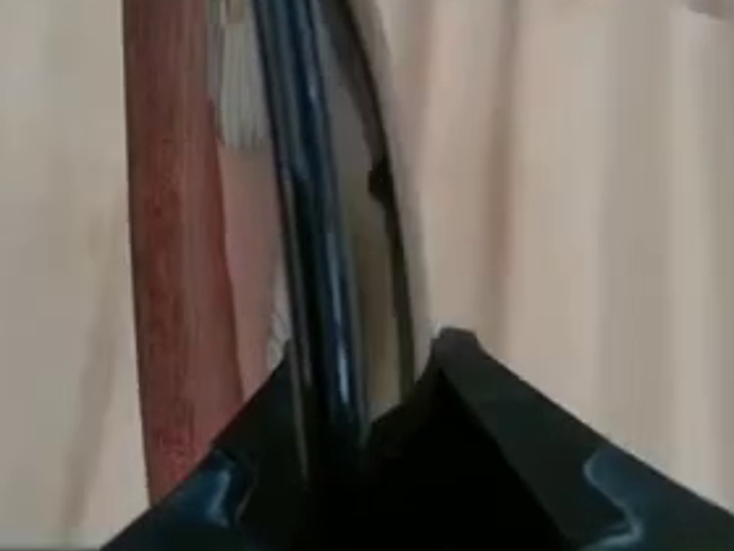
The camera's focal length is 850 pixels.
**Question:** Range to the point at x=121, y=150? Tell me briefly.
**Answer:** The point at x=121, y=150 appears at a camera distance of 34.9 centimetres.

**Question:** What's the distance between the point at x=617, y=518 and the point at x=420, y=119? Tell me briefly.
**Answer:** The straight-line distance between the point at x=617, y=518 and the point at x=420, y=119 is 34.6 centimetres.

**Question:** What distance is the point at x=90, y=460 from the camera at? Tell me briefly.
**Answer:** The point at x=90, y=460 sits 31.6 centimetres from the camera.

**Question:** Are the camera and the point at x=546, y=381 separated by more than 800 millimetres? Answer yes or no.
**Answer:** no

